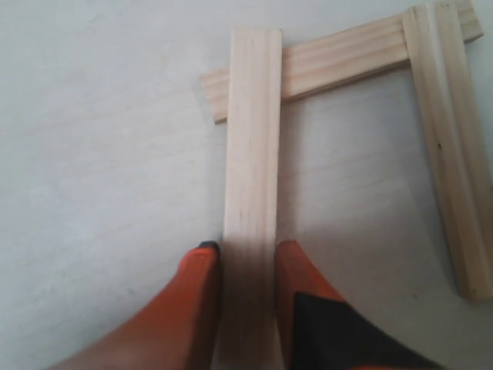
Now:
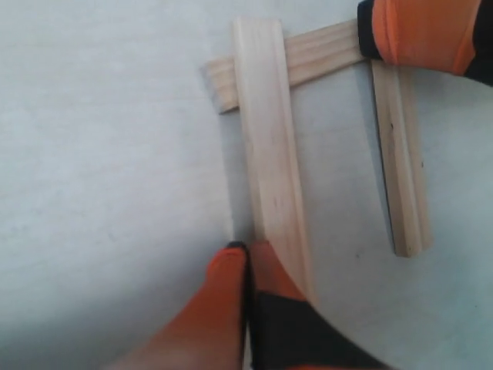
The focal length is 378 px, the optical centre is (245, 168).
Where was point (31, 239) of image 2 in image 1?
[58, 299]
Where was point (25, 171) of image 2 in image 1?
[51, 238]
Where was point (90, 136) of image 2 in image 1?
[106, 199]
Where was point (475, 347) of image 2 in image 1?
out of view
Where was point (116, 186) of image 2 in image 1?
[132, 243]
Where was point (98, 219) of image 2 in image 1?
[117, 276]
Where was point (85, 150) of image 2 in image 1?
[102, 213]
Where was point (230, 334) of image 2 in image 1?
on the gripper
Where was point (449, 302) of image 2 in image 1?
out of view
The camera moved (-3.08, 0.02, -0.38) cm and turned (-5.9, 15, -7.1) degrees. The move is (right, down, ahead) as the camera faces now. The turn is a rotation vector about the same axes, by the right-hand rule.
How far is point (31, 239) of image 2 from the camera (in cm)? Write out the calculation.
In image 1: (58, 299)
Lens distortion: small
Corrected for the turn = (58, 299) rotated by (5.9, -15, 7.1) degrees = (-95, 243)
Disparity in x = -95 - 31 = -126 px
Pixels from centre = -95 - 245 = -340 px
Depth = (focal length * move right - pixels from centre * move ahead) / disparity = (378 * (-3.08) - (-340) * (-0.38)) / (-126) = (-1164.24 - 129.2) / (-126) = -1293.44 / (-126) = 10.3 cm
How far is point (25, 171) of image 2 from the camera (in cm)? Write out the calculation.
In image 1: (51, 238)
Lens distortion: small
Corrected for the turn = (51, 238) rotated by (5.9, -15, 7.1) degrees = (-100, 172)
Disparity in x = -100 - 25 = -125 px
Pixels from centre = -100 - 245 = -345 px
Depth = (focal length * move right - pixels from centre * move ahead) / disparity = (378 * (-3.08) - (-345) * (-0.38)) / (-125) = (-1164.24 - 131.1) / (-125) = -1295.34 / (-125) = 10.4 cm
